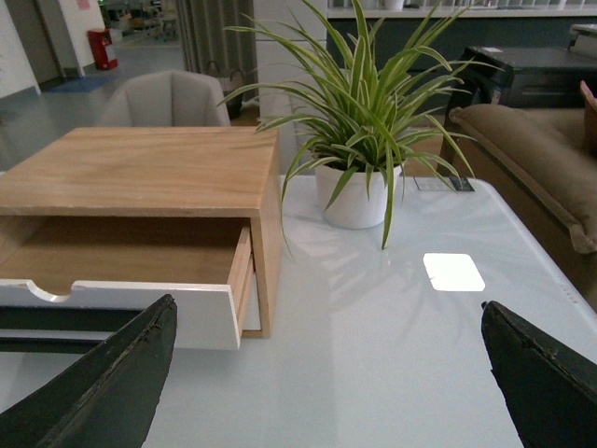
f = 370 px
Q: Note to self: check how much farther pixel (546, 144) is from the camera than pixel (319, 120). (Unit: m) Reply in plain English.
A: Pixel (546, 144) sits deeper in the scene than pixel (319, 120), by 0.620 meters.
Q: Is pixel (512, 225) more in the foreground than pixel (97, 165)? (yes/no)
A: No.
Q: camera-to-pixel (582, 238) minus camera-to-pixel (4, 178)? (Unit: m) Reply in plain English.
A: The depth offset of pixel (582, 238) relative to pixel (4, 178) is 0.461 meters.
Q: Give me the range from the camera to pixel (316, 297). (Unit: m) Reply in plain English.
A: From the viewpoint of this photo, pixel (316, 297) is 0.590 meters away.
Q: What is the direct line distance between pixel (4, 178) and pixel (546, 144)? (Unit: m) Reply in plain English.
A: The vector from pixel (4, 178) to pixel (546, 144) has a length of 1.470 meters.
